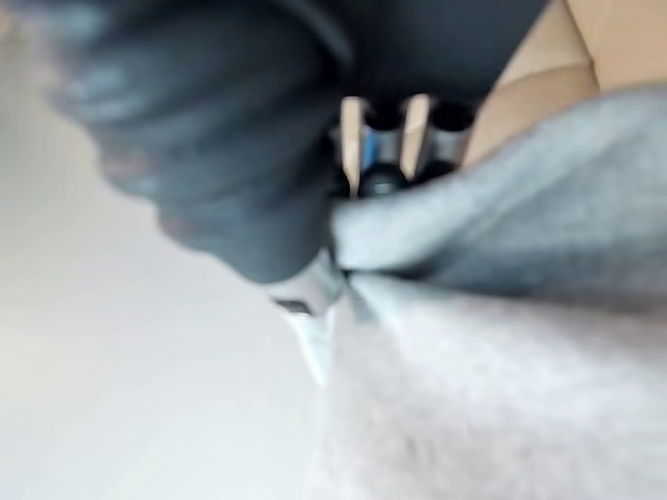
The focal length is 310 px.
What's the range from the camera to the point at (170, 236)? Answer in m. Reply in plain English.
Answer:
It's 0.055 m away.
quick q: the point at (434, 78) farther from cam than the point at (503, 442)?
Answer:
yes
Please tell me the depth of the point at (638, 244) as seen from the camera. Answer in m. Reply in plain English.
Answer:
It's roughly 0.063 m from the lens.
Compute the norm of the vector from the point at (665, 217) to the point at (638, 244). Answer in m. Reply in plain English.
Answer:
Roughly 0.007 m in a straight line.
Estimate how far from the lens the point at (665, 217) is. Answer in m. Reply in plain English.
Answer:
It's roughly 0.061 m from the lens.
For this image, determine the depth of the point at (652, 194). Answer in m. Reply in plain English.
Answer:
Depth: 0.062 m.
